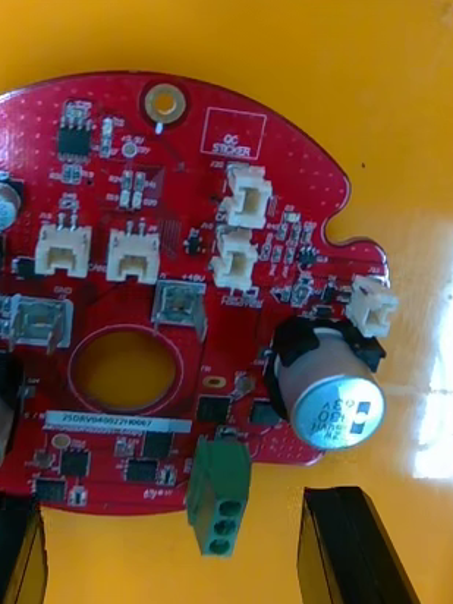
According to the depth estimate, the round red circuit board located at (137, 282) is 3.9 inches from the camera.
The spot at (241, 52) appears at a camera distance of 3.9 inches.
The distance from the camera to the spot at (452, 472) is 5.6 inches.
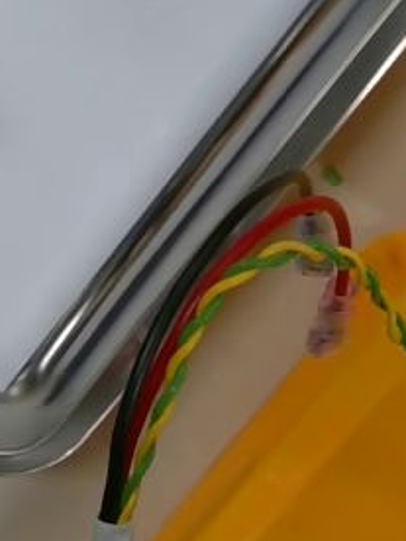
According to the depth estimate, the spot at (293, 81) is 10.2 inches from the camera.
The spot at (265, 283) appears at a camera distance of 11.5 inches.
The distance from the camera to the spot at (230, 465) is 11.5 inches.
